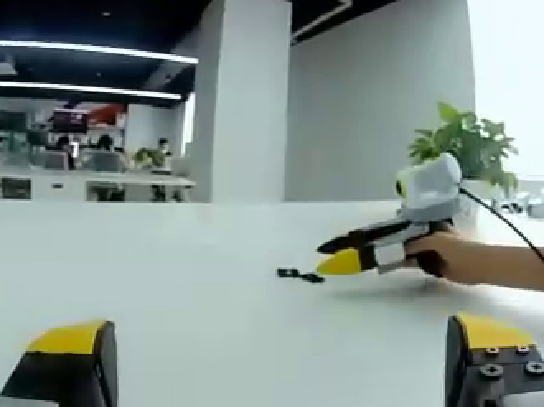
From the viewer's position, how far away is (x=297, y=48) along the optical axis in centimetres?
404.2

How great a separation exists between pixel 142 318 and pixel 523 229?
0.934 m

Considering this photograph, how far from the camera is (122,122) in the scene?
5033mm

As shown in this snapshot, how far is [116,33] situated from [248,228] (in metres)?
4.341

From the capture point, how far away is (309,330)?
0.309 metres

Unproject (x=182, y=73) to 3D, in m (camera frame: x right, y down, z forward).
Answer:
(-1.376, -1.955, 4.919)

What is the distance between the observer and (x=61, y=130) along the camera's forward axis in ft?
14.489

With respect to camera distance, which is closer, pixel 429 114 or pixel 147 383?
pixel 147 383

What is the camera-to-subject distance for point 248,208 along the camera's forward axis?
1.128 m

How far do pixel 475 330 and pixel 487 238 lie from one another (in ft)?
2.472

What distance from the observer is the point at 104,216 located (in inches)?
31.50

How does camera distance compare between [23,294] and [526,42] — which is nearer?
[23,294]

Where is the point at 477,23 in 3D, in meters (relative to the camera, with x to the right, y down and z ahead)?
(1.605, -1.337, 2.091)

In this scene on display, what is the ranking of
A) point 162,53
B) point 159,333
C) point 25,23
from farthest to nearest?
1. point 162,53
2. point 25,23
3. point 159,333

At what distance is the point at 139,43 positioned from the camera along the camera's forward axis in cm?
424.4

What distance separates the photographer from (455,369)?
86 millimetres

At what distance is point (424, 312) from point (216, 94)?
2817 mm

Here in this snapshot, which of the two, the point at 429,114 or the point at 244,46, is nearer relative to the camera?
the point at 429,114

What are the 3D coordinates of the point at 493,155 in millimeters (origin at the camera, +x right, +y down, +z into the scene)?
(664, -125, 886)

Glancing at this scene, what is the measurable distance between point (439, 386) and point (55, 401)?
23.6 centimetres

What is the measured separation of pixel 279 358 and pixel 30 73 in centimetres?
636.4

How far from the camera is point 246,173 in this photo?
122.12 inches

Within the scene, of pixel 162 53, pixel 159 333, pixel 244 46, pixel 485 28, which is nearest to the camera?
pixel 159 333
